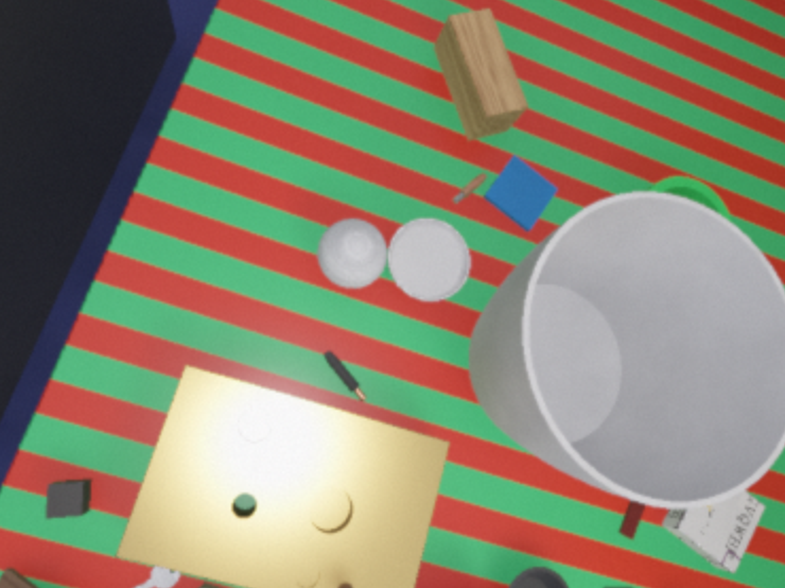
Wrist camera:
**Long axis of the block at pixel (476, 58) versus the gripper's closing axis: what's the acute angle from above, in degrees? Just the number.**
70

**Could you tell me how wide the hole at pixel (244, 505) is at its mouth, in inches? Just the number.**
0.7

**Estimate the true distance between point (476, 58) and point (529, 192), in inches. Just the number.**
5.0

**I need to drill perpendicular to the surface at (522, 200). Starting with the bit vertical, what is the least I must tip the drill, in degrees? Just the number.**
0

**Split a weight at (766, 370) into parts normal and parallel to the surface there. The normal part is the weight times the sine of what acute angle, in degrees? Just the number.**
4

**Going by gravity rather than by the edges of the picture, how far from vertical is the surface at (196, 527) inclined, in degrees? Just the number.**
90

